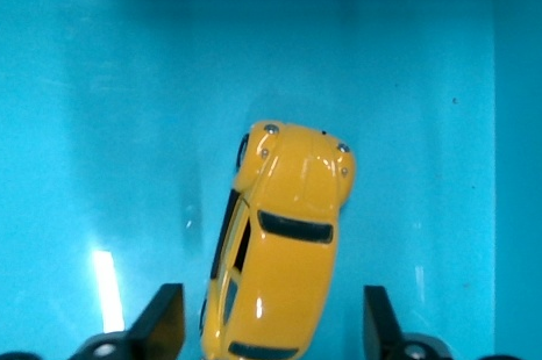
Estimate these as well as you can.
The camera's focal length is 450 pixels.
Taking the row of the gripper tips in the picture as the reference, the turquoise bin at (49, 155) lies above it.
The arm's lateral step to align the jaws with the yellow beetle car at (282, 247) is 2 millimeters to the right.
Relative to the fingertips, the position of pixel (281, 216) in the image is higher.
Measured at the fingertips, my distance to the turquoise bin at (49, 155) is 111 millimeters.
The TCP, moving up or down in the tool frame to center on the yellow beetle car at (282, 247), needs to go 21 millimeters up.
